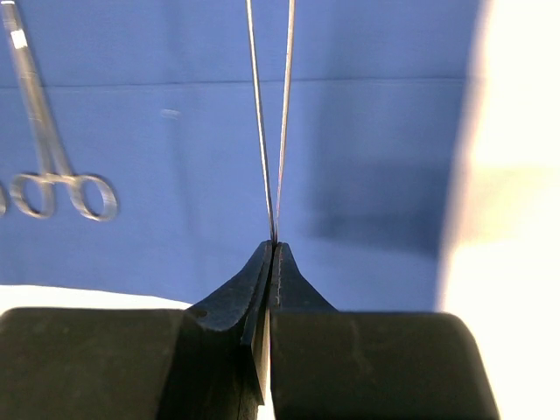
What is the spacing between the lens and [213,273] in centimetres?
20.5

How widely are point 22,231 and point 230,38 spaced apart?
182mm

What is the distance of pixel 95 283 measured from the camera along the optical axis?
0.737 feet

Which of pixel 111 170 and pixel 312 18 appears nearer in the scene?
pixel 312 18

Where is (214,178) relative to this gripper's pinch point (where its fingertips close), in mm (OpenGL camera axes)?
(-32, 34, -31)

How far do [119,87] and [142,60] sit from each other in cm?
1.9

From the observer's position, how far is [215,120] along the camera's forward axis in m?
0.168

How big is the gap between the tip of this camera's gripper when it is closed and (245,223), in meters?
0.043

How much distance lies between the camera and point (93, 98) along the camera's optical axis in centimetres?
17.5

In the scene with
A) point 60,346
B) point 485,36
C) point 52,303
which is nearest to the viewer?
point 60,346

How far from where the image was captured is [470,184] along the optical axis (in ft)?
0.524

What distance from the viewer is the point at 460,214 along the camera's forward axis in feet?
0.545

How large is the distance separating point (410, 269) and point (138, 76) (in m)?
0.169

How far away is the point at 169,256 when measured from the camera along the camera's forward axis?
8.09 inches

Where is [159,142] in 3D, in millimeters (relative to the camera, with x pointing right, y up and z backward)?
(-66, 34, -178)

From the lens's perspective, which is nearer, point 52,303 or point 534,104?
point 534,104

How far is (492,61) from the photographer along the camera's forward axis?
0.459ft

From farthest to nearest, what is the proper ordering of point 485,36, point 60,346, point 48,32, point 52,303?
point 52,303, point 48,32, point 485,36, point 60,346

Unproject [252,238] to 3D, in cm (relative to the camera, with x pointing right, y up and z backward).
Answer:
(-1.9, -1.7, -19.1)

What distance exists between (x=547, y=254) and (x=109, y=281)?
0.251 meters

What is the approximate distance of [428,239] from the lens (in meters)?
0.173

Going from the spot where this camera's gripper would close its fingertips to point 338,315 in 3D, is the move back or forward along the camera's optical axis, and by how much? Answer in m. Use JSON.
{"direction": "back", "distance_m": 0.116}

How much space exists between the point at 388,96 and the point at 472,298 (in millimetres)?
117

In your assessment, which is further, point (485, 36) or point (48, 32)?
point (48, 32)

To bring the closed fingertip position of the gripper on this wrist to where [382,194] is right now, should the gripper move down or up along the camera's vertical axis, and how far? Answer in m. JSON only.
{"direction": "up", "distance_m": 0.025}

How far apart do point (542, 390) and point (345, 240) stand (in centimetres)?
15.0

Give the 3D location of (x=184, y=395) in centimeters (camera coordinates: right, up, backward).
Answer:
(-1.1, -2.0, -3.6)
